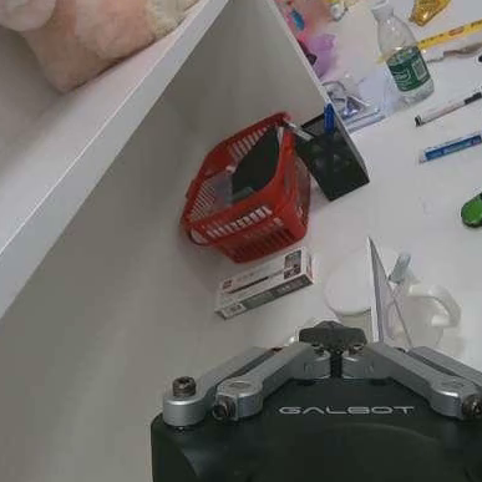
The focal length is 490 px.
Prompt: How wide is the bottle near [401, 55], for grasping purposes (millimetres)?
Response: I'd estimate 57 millimetres.

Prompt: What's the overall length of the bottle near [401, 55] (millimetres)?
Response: Estimated 175 millimetres.

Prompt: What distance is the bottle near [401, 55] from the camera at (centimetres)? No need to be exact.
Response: Depth: 82 centimetres.

